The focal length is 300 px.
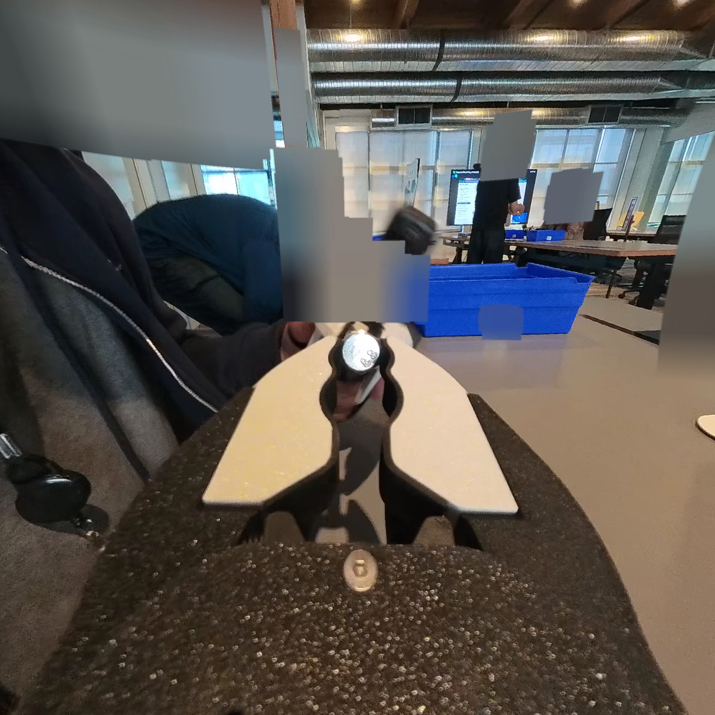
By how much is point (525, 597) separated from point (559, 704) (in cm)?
1.1

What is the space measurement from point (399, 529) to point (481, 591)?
6.87 inches

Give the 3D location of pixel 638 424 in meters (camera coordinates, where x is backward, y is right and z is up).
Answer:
(-0.302, 0.282, -0.068)

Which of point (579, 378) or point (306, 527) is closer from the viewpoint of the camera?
point (306, 527)

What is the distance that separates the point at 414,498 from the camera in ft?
0.22

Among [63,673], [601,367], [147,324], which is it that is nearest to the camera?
[63,673]

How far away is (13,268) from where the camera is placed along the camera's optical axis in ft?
0.68

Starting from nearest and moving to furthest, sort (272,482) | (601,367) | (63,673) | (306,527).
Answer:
1. (63,673)
2. (272,482)
3. (306,527)
4. (601,367)

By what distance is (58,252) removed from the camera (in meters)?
0.23

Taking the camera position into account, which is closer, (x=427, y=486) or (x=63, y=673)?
(x=63, y=673)

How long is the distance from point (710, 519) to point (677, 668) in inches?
4.73

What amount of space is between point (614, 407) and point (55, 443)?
50.8 centimetres

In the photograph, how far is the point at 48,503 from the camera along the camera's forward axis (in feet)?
0.62

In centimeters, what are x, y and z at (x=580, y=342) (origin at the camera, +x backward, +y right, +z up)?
(-51.1, 38.0, 2.4)

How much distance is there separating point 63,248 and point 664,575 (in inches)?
18.13

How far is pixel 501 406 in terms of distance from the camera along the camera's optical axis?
33.9 centimetres

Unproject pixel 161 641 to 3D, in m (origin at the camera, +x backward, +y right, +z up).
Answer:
(-0.042, -0.027, -0.039)

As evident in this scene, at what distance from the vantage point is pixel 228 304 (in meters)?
0.91

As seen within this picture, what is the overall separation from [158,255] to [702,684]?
1.10m

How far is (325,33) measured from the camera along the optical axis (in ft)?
11.55

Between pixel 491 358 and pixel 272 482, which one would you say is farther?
pixel 491 358

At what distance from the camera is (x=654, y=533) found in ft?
0.64

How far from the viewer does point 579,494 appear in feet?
0.74
